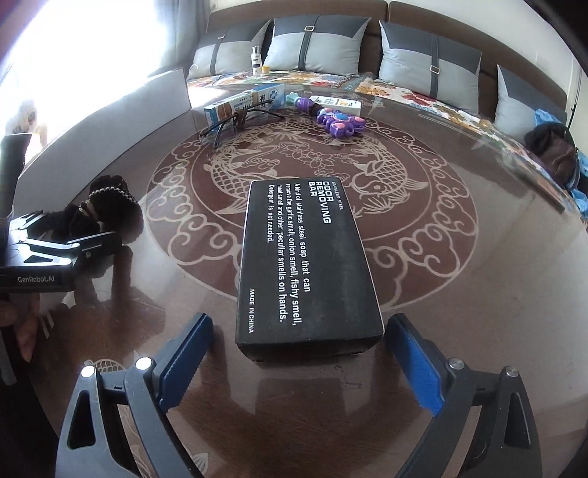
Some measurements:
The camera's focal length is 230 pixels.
real distance pixel (336,291) to pixel (343,338): 2.1 cm
true distance pixel (165,395) to pixel (268,427): 5.5 cm
distance from camera to pixel (398,419): 8.4 cm
pixel (343,338) distance from lens: 8.1 cm
